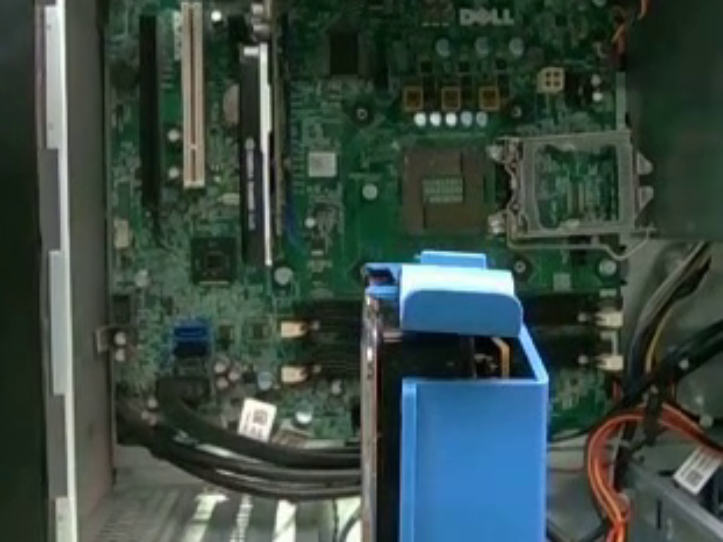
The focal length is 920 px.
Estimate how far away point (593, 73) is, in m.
0.45
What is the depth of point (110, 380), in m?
0.43
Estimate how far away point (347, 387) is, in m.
0.43
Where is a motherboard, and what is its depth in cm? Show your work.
Position in the image: (319, 119)
Edges: (110, 188), (637, 177)
Apparent size = sqrt((637 - 110)**2 + (188 - 177)**2) = 527 px
Real size ~ 24.7 cm
Distance = focal length * real size / apparent size = 920 * 24.7 / 527 = 43.1 cm
